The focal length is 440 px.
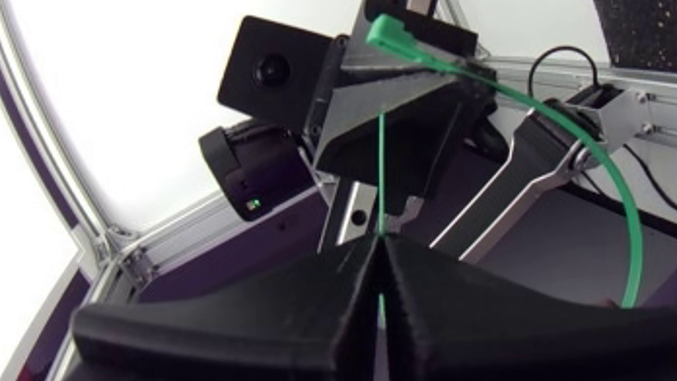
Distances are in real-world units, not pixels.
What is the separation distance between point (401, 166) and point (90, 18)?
71.3 cm

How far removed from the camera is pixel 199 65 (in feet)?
2.312

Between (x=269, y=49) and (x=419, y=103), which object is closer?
(x=419, y=103)

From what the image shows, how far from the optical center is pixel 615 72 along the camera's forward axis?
16.69 inches

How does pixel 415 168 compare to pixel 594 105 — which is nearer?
pixel 415 168

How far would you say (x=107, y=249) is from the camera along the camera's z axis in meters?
0.702

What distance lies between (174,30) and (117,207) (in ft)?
1.091

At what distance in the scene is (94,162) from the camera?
71.1 cm

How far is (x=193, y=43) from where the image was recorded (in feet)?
2.269

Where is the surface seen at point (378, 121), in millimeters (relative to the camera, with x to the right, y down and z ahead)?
(11, -20, 127)

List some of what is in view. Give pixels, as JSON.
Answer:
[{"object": "thin green strand", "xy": [382, 168]}]

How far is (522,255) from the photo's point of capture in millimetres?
1785

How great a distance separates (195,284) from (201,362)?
2842 mm

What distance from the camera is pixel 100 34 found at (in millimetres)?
648

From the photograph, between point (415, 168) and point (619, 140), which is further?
point (619, 140)

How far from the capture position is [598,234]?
160.4 centimetres

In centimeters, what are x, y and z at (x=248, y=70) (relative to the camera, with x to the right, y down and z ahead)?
(-4.1, -5.2, 19.0)

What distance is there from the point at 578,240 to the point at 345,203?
1785mm
